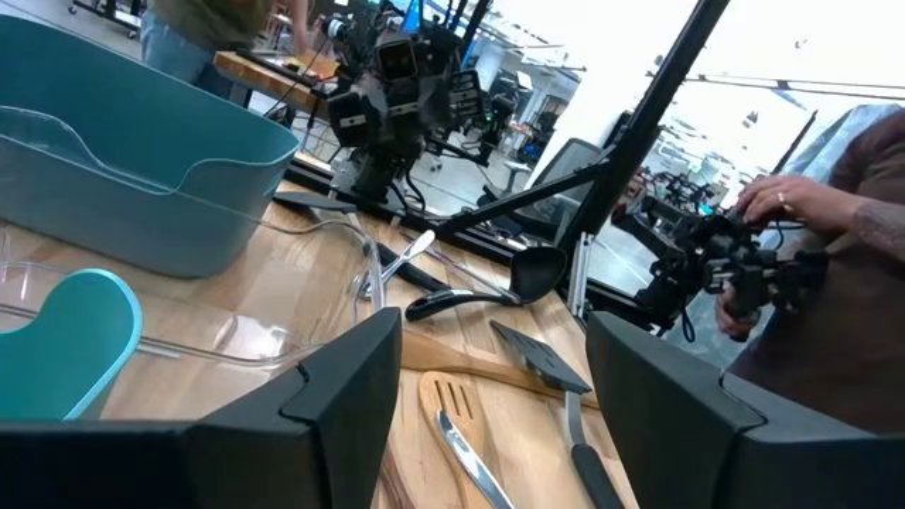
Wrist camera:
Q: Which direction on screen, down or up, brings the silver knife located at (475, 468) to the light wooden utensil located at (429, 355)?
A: Up
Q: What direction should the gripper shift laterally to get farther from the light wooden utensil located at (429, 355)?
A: Right
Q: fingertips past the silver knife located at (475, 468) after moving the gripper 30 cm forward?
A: Yep
